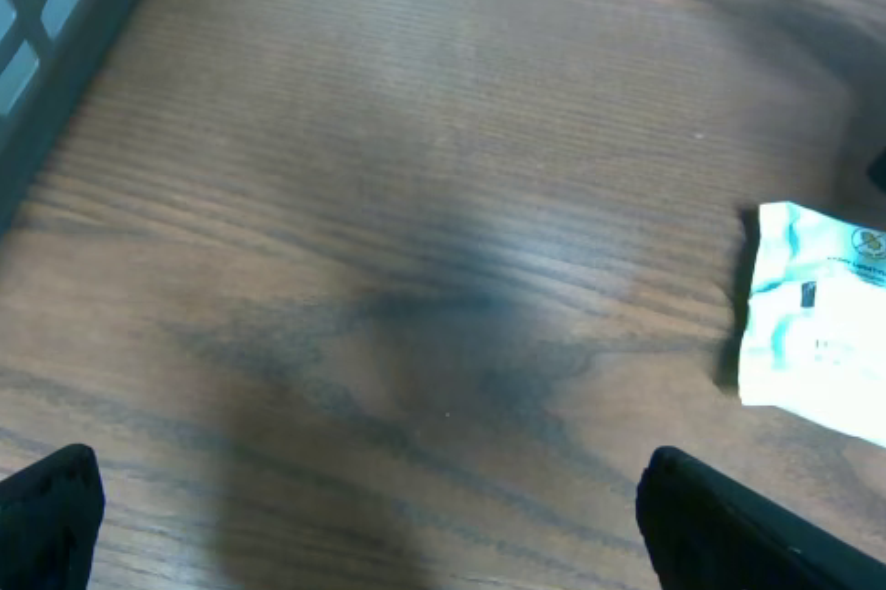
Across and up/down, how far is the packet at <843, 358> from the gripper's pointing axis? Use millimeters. The gripper should go 171 mm to the right and 48 mm down.
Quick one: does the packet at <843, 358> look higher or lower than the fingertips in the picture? The packet at <843, 358> is higher in the picture.
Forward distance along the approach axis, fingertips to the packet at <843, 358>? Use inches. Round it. 4 in or so.
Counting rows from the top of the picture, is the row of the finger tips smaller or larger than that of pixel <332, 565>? The row number is smaller for the finger tips.
